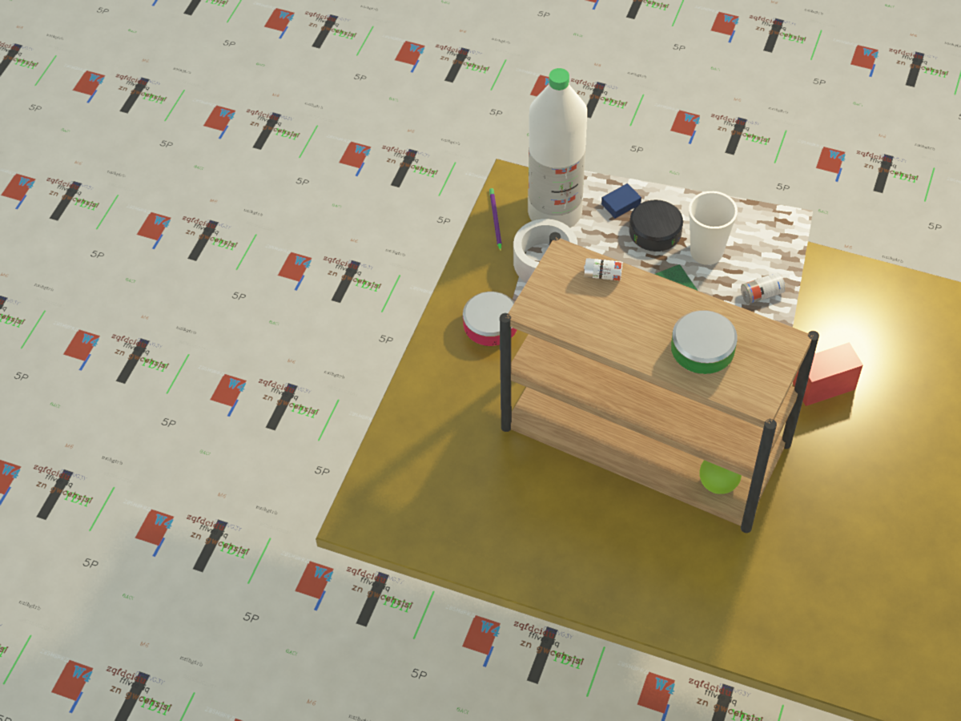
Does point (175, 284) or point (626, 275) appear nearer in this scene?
point (626, 275)

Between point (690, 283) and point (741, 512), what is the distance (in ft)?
1.324

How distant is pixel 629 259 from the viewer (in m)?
2.662

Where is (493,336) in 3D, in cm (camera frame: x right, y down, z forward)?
(2.0, -3.7, 254.4)

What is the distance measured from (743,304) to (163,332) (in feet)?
5.205

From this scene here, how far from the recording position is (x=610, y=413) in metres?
2.326

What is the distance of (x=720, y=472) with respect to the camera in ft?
7.744

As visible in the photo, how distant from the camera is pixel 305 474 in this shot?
138.55 inches

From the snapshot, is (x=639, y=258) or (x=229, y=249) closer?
(x=639, y=258)

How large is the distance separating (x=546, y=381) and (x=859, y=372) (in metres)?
0.485

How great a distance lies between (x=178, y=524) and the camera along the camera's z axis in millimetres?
3457

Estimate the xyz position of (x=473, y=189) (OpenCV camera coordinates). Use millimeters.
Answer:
(-16, -404, 3954)

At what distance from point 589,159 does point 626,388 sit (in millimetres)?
1731

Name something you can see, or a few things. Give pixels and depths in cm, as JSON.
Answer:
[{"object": "pen", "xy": [495, 218], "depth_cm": 270.8}, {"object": "cup", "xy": [710, 226], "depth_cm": 265.5}]

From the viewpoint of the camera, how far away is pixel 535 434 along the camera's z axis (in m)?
2.466

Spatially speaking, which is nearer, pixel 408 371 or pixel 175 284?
pixel 408 371

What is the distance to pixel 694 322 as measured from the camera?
220.8cm

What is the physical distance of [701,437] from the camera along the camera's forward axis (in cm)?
230.2
